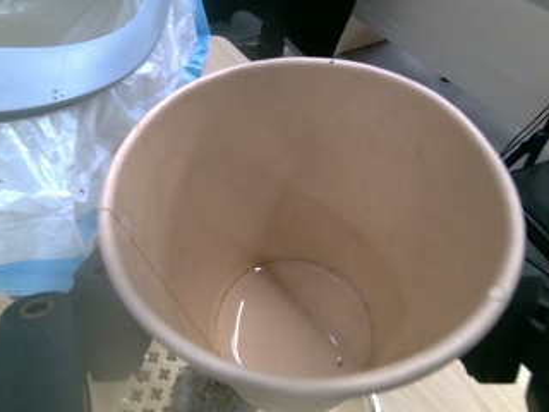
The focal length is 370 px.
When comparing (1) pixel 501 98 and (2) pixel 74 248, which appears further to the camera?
(1) pixel 501 98

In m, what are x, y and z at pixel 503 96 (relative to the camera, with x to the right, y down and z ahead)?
(0.833, -0.398, 1.401)

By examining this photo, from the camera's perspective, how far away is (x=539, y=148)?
0.909 m

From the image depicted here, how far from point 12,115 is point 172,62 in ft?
0.321

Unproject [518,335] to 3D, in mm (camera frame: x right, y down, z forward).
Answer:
(46, 24, 73)

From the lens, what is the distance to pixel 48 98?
146 millimetres

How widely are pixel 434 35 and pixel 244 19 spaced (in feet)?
2.815

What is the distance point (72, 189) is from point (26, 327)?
11.3 centimetres

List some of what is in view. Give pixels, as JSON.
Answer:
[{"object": "cup", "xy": [302, 213]}, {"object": "little clear liquid", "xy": [289, 313]}]

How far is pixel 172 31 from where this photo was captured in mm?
218

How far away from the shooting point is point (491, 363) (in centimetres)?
7.6

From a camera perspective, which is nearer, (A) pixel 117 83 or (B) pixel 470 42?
(A) pixel 117 83

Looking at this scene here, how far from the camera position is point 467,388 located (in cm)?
35.0

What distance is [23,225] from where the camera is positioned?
0.155 metres

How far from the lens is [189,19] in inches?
9.30

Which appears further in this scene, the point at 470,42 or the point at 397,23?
the point at 397,23

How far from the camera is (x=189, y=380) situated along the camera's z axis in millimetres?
210

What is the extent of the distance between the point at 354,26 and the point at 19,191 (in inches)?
76.52
